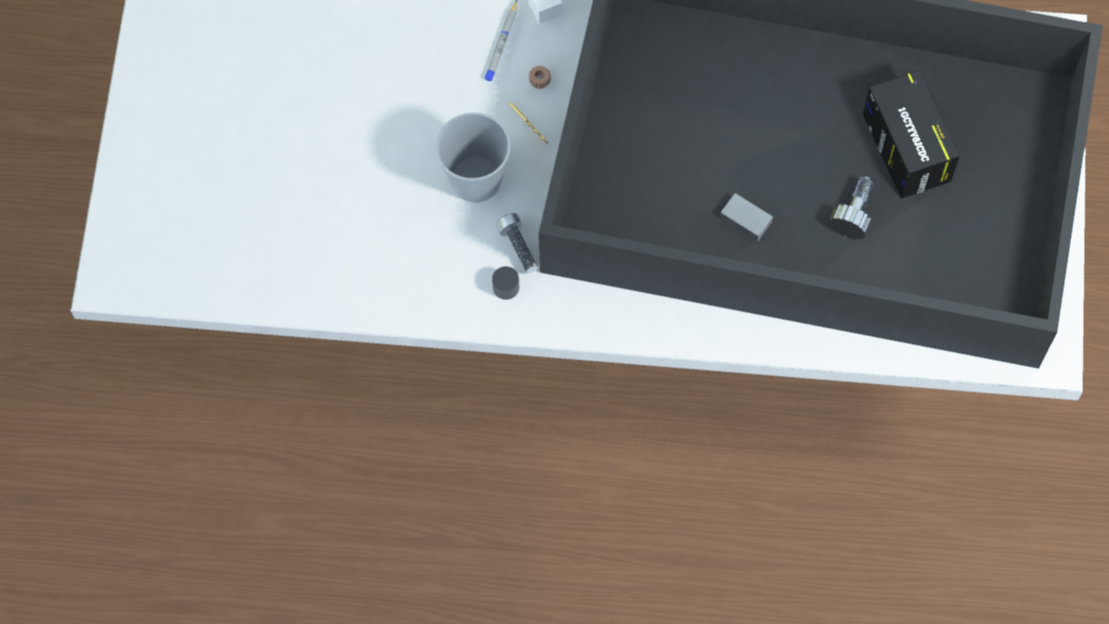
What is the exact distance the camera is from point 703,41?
3.032 meters

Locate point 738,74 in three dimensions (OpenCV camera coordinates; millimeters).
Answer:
(227, -293, 3015)

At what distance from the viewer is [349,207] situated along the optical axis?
2.957 metres

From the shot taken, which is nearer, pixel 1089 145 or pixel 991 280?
pixel 991 280

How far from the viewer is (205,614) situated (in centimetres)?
361.1

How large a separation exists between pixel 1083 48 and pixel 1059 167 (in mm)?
145

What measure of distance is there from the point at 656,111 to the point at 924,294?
39.7cm

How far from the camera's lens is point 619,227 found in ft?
9.647

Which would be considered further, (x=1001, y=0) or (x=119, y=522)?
(x=1001, y=0)

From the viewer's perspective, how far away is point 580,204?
9.685ft

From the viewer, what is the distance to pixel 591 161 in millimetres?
2973

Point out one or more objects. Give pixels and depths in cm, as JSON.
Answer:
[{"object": "bolt", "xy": [516, 239], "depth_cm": 291.5}, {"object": "box", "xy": [911, 134], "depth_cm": 289.9}]

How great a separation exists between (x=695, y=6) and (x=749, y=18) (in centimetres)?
7.0

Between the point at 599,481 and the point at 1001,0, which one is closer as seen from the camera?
the point at 599,481

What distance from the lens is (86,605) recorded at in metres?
3.618

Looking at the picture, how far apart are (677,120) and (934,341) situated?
41.9 cm

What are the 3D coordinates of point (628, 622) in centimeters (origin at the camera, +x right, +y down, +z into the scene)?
(10.9, 45.8, 360.0)

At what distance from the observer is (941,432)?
3703mm
